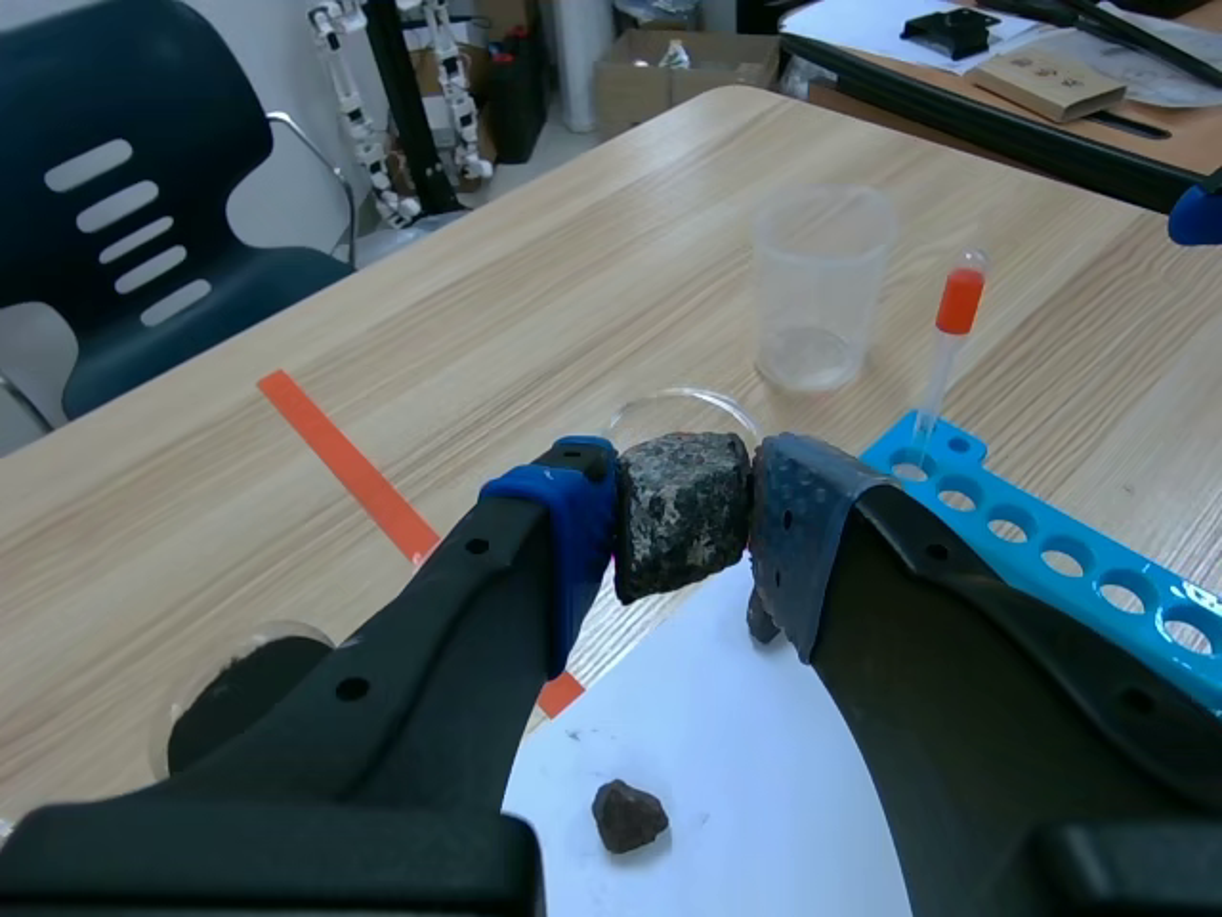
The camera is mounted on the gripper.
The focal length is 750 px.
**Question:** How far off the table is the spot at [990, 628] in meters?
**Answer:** 0.240 m.

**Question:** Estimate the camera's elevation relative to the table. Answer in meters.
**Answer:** 0.319 m.

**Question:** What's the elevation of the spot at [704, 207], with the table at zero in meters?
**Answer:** 0.000 m.

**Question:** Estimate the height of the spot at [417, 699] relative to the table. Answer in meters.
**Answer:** 0.247 m.

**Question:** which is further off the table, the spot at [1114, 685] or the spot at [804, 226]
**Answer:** The spot at [1114, 685].

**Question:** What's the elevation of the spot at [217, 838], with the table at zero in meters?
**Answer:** 0.267 m.

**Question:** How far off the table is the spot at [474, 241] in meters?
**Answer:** 0.000 m.

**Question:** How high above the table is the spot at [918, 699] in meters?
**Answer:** 0.222 m.

